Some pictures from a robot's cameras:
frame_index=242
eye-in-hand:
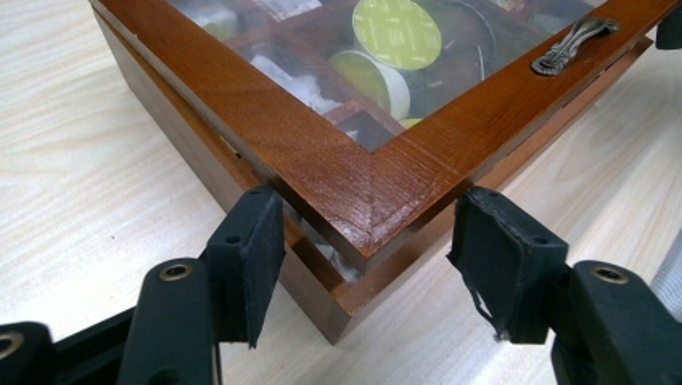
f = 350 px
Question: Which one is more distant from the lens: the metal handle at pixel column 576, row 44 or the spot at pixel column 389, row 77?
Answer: The spot at pixel column 389, row 77 is more distant.

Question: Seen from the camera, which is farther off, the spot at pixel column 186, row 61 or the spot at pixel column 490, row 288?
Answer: The spot at pixel column 186, row 61 is more distant.

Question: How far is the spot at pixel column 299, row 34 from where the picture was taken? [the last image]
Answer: Depth: 0.173 m.

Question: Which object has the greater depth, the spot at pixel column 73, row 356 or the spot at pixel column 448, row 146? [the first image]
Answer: The spot at pixel column 448, row 146 is further away.

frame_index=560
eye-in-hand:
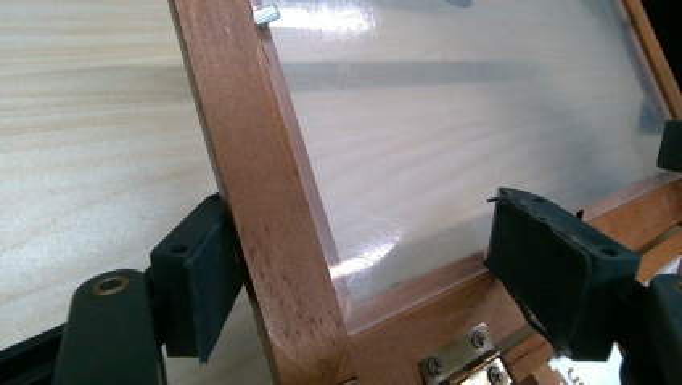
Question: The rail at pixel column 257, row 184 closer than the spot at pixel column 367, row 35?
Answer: yes

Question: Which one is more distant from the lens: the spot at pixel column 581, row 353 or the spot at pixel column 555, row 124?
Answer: Probably the spot at pixel column 555, row 124.

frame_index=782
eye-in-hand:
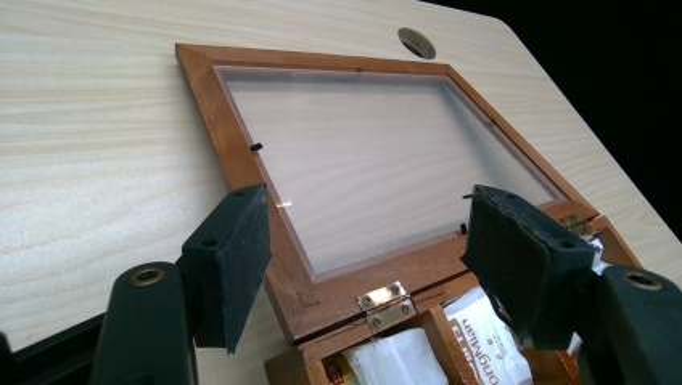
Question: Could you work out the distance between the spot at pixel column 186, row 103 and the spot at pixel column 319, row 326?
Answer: Roughly 0.161 m.

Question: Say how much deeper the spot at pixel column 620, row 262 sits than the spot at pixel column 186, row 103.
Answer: by 0.038 m

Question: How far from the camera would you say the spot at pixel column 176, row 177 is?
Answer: 0.188 m or so.

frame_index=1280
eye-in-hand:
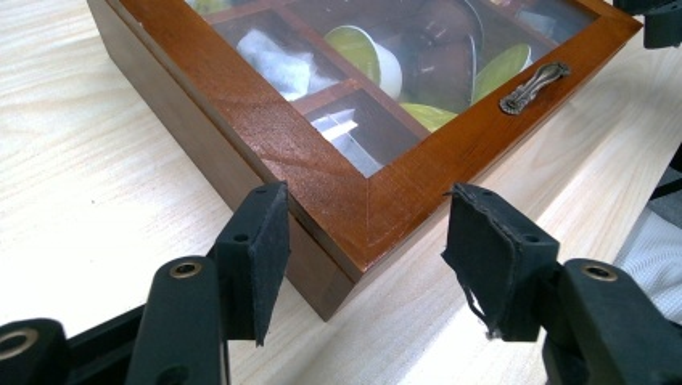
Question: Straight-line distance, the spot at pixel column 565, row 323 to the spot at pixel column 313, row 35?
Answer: Just about 0.150 m.

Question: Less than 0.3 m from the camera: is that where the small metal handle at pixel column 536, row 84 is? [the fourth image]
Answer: yes

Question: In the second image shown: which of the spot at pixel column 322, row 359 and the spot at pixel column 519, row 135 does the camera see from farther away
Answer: The spot at pixel column 519, row 135.

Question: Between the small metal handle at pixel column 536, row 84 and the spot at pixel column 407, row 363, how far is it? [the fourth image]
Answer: Close to 0.135 m.

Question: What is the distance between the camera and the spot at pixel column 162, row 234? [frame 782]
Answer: 0.170 m or so.

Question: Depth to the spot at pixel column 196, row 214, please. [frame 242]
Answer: It's roughly 0.169 m from the lens.

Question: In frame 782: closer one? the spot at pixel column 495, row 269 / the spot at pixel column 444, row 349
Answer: I'd say the spot at pixel column 495, row 269.

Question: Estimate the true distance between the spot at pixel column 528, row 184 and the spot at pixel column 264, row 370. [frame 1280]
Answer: Looks like 0.179 m.

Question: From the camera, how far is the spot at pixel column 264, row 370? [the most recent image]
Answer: The spot at pixel column 264, row 370 sits about 0.128 m away.

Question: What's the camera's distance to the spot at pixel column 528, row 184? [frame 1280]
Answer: About 0.211 m from the camera.

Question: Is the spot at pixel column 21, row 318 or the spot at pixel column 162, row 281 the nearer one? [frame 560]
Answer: Should be the spot at pixel column 162, row 281.

